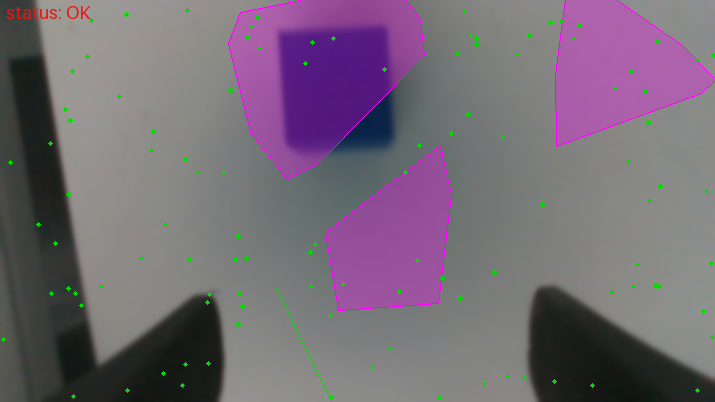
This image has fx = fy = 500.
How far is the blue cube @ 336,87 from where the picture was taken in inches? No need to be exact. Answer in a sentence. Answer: From the viewpoint of this photo, the blue cube @ 336,87 is 9 in away.
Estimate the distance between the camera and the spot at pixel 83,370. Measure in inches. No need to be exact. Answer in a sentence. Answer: The spot at pixel 83,370 is at a depth of 12 in.
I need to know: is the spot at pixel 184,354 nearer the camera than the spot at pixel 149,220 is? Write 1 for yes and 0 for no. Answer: 1
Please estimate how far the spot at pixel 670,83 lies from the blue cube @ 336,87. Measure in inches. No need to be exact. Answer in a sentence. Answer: The 3D distance between the spot at pixel 670,83 and the blue cube @ 336,87 comes to 7 in.
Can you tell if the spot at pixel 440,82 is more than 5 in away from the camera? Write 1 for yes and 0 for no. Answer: 1
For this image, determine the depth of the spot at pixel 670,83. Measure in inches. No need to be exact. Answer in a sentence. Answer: Along the camera's viewing axis, the spot at pixel 670,83 is 11 in out.
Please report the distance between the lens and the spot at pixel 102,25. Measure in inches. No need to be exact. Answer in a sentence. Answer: Measured from the camera, the spot at pixel 102,25 is 11 in away.
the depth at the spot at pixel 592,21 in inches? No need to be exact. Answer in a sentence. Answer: The distance from the camera to the spot at pixel 592,21 is 11 in.
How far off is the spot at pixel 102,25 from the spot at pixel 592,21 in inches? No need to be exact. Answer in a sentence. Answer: distance from the spot at pixel 592,21 to the spot at pixel 102,25 is roughly 10 in
